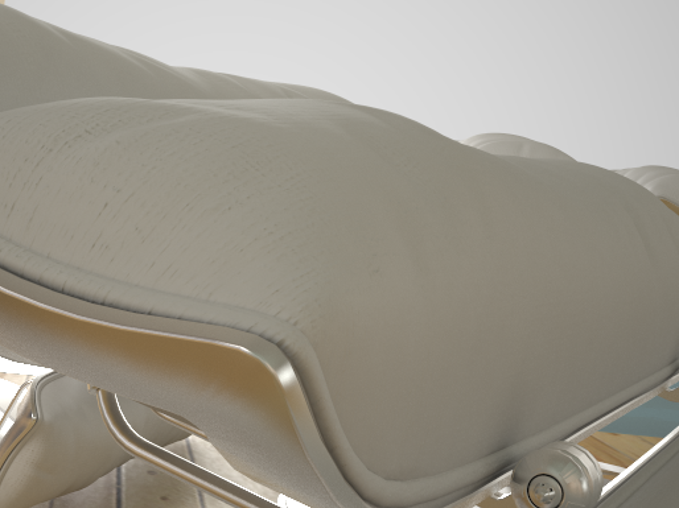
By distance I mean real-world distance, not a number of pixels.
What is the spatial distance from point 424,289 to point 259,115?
0.06 metres

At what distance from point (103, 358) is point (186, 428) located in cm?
14

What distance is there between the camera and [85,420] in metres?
1.16

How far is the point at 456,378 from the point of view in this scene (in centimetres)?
28

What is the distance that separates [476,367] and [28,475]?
2.94 ft

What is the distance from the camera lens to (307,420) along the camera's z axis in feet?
0.67

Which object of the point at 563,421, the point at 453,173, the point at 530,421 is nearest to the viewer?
the point at 453,173

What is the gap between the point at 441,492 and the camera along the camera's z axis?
279 mm

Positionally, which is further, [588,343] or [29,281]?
[588,343]

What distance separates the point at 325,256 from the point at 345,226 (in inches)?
0.6

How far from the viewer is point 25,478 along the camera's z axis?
3.62 ft

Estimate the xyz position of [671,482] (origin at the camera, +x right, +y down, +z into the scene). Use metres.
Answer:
(0.10, 0.07, 0.39)

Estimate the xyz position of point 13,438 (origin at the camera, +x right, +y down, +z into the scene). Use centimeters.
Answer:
(-31, 17, 109)

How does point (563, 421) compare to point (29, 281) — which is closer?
point (29, 281)

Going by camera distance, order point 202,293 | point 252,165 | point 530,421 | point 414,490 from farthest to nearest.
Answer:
point 530,421 → point 414,490 → point 252,165 → point 202,293

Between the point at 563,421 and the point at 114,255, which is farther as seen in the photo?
the point at 563,421

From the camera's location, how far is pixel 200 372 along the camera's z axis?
21 cm

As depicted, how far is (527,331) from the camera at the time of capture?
0.33 metres

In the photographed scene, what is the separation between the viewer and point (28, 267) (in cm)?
22

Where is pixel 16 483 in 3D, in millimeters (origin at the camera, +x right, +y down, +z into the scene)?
(-306, 218, 1102)

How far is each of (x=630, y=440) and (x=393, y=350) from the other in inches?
73.6

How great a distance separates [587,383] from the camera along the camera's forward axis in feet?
1.34

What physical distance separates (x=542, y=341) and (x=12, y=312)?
171 millimetres
